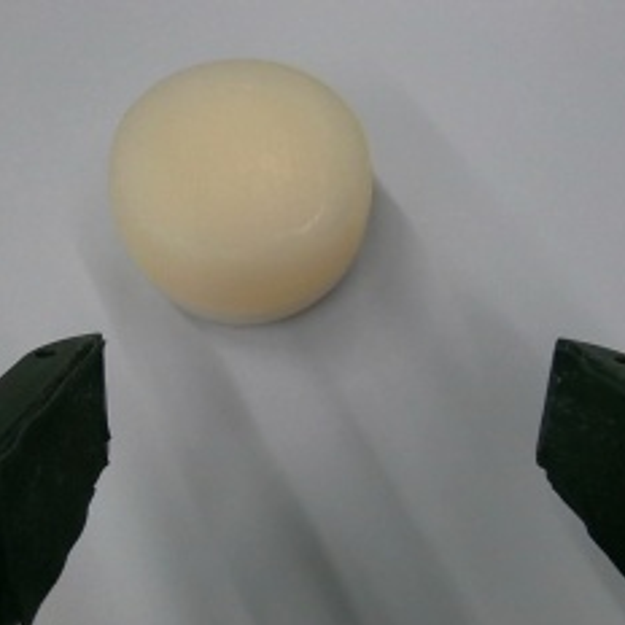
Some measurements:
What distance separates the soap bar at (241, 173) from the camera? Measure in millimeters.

131 mm

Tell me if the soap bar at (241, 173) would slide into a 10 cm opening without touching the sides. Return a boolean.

True

